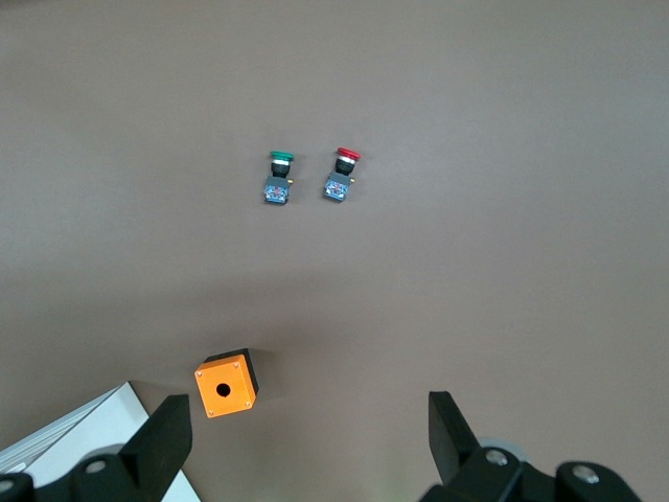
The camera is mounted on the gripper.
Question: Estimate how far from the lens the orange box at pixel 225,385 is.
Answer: Relative to the camera, the orange box at pixel 225,385 sits at a depth of 64.1 centimeters.

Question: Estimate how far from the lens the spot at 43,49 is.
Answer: Relative to the camera, the spot at 43,49 sits at a depth of 62.9 centimeters.

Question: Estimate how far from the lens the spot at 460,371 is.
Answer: Relative to the camera, the spot at 460,371 sits at a depth of 69.1 centimeters.

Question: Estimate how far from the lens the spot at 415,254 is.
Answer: Relative to the camera, the spot at 415,254 sits at a depth of 66.8 centimeters.

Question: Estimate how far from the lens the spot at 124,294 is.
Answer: Relative to the camera, the spot at 124,294 sits at a depth of 67.4 centimeters.

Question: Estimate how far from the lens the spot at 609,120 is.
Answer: Relative to the camera, the spot at 609,120 sits at a depth of 64.2 centimeters.

